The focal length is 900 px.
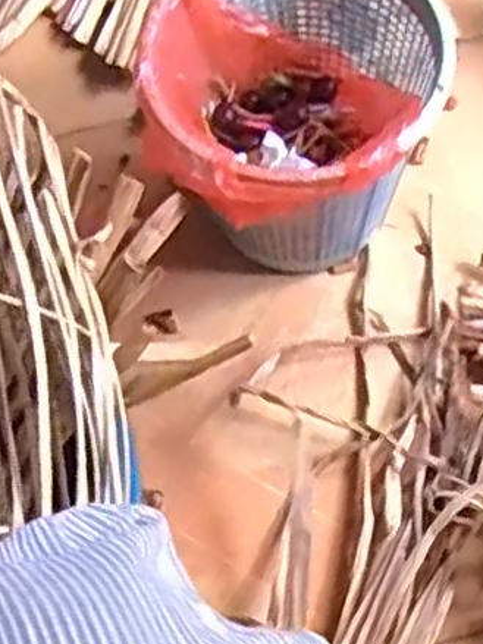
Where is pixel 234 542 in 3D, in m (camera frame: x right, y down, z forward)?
(-0.007, 0.196, 0.795)

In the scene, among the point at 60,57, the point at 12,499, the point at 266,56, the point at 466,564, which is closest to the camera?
the point at 12,499

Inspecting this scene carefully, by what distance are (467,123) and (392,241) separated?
153 mm

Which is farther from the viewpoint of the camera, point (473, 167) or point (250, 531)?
point (473, 167)

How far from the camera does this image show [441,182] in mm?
904

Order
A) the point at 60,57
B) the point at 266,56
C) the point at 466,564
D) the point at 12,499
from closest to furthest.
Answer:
the point at 12,499
the point at 466,564
the point at 266,56
the point at 60,57

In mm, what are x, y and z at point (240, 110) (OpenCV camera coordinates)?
(-1, -197, 854)

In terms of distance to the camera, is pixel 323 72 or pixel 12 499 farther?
pixel 323 72

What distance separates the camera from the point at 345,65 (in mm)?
863

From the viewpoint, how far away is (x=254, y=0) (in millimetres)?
800

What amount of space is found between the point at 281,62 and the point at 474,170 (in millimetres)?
225

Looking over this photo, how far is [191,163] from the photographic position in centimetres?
68.9

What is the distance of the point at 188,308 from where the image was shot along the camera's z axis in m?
0.877

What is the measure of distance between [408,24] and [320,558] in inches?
19.48

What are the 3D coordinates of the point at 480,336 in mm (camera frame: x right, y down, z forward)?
(219, 14, 817)

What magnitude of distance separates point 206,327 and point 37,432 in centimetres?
44.6

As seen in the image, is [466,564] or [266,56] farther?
[266,56]

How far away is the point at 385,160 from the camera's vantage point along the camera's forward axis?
26.81 inches

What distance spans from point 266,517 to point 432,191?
1.189ft

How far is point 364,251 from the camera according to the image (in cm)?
88.8

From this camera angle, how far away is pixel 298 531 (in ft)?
2.376

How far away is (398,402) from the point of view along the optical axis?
0.817 m

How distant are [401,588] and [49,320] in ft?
1.305
